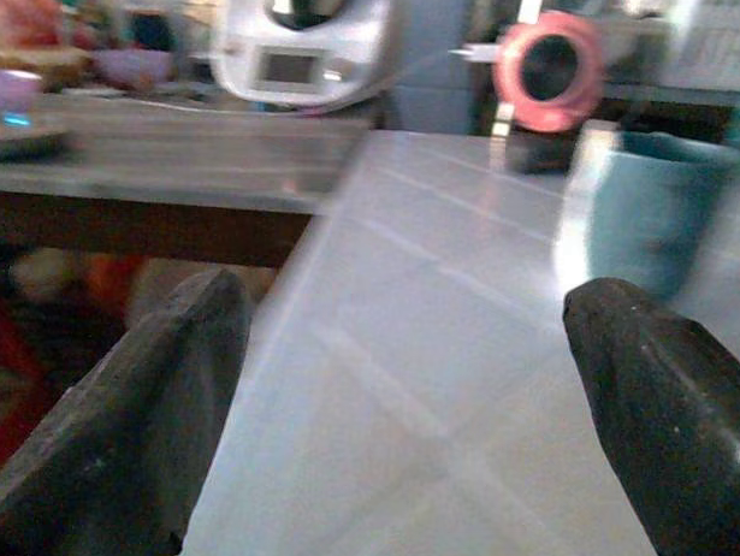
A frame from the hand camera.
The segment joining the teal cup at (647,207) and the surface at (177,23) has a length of 1005 millimetres.
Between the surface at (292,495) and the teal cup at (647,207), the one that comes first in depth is the surface at (292,495).
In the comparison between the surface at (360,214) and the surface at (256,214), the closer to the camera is the surface at (360,214).
